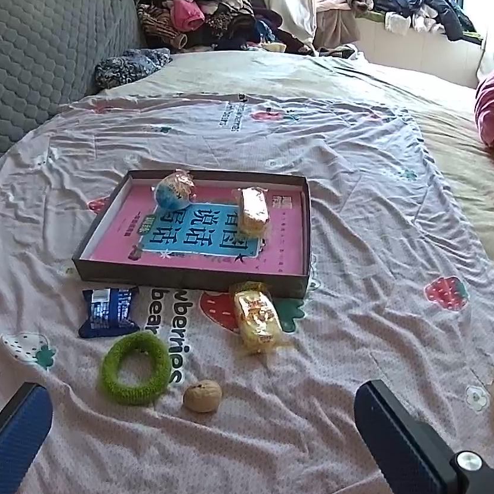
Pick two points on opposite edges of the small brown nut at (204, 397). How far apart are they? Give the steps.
Actual span ≈ 3.5 cm
Edge pixels: (182, 397), (221, 397)
Span in the image = 221 − 182 = 39 px
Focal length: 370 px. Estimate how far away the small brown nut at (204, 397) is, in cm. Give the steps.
Depth = focal length × actual span ÷ span in the image = 370 × 3.5 ÷ 39 = 33.2 cm
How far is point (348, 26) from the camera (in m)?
2.045
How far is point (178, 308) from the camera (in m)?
0.435
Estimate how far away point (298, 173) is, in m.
0.606
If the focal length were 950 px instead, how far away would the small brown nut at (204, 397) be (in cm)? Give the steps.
Depth = focal length × actual span ÷ span in the image = 950 × 3.5 ÷ 39 = 85.3 cm
